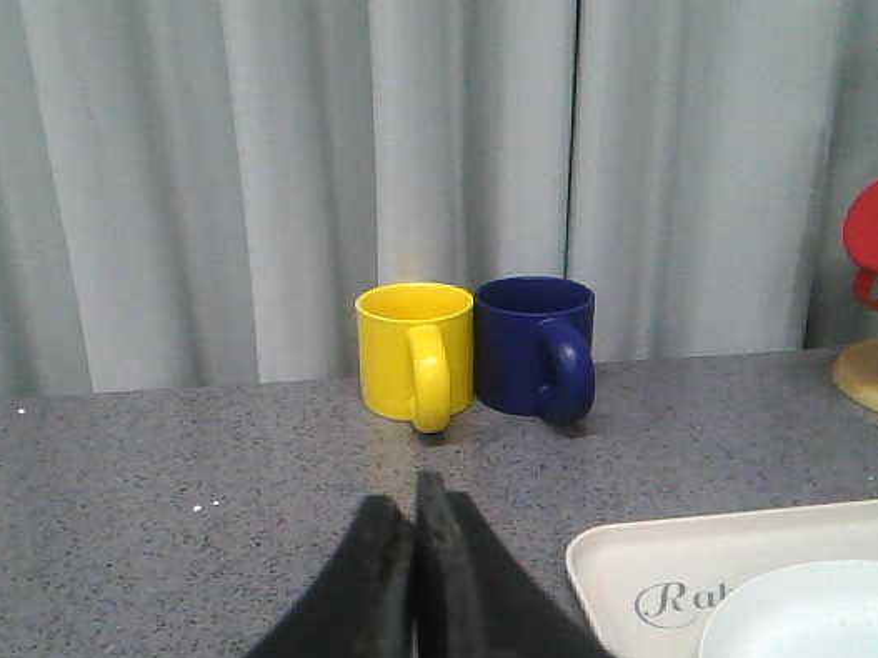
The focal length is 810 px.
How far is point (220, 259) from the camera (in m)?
0.664
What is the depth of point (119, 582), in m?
0.446
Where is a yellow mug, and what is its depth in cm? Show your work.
Pixel: (415, 325)
Edge pixels: (360, 358), (472, 358)
Apparent size = 472 − 360 = 112 px
True size ≈ 8.3 cm
Distance from the camera = focal length × true size / apparent size = 810 × 8.3 / 112 = 60.0 cm
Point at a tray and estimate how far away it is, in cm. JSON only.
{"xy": [652, 582], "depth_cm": 42.4}
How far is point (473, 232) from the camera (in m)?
0.660
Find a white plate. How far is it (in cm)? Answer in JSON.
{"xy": [822, 657], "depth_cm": 37.1}
